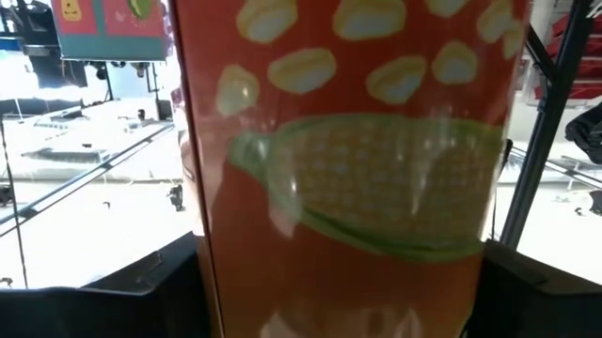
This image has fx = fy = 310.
Q1. how far away is pixel (574,15) from the camera in this shot
[m]
A1. Roughly 0.61 m

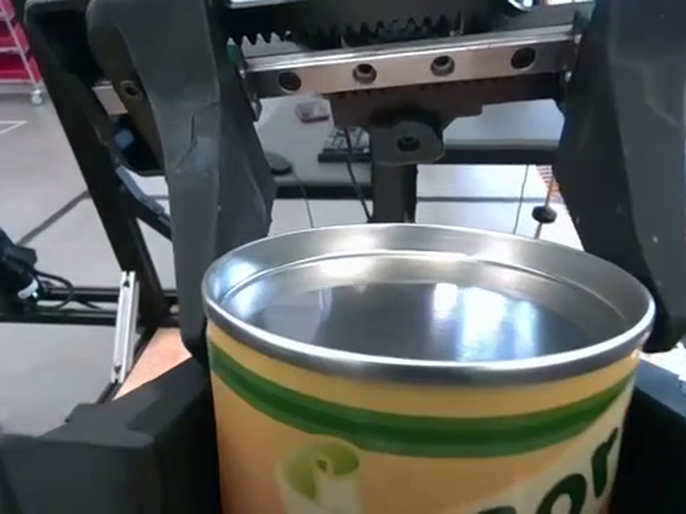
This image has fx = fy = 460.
Q2. how far away is pixel (17,361) from the camera in this shot
[m]
A2. Roughly 2.01 m

